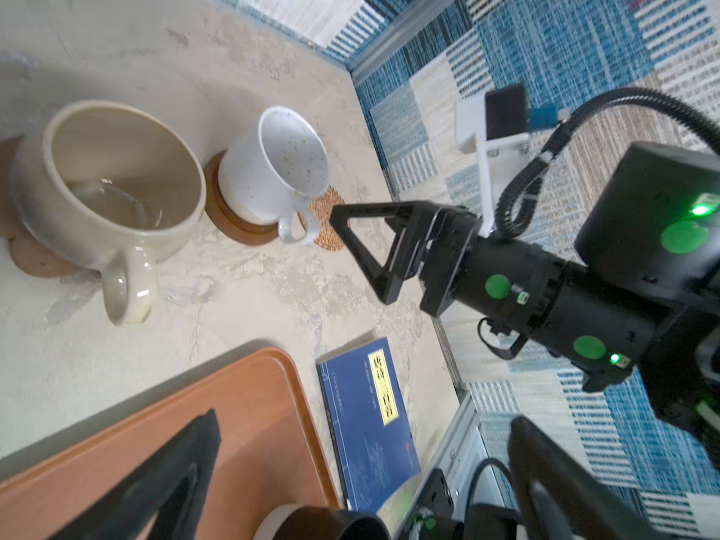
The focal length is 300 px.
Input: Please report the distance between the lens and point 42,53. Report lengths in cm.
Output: Point 42,53 sits about 24.6 centimeters away.
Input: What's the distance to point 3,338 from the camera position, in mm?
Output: It's about 197 millimeters away.
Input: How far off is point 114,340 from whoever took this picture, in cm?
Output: It's about 23.9 centimeters away.
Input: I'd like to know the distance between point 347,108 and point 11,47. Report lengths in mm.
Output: I'd say 460 millimeters.
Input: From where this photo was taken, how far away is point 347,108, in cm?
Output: About 59.4 centimeters from the camera.
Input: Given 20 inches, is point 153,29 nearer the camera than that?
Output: yes
